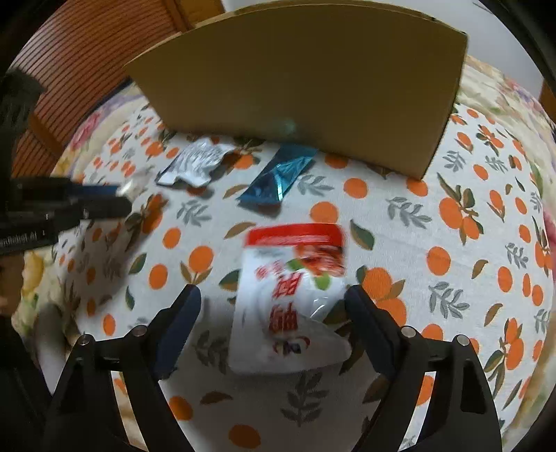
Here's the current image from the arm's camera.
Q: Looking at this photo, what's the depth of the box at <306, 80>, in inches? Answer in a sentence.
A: The camera is separated from the box at <306, 80> by 4.4 in.
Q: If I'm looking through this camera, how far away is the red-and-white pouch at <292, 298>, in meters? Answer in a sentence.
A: The estimated depth of the red-and-white pouch at <292, 298> from the camera is 0.107 m.
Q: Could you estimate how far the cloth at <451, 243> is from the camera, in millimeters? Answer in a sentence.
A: In this image, the depth of the cloth at <451, 243> is roughly 114 mm.
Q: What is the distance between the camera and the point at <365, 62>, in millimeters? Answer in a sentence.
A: Measured from the camera, the point at <365, 62> is 82 mm away.
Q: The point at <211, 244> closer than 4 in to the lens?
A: no
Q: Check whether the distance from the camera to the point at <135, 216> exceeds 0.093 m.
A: yes
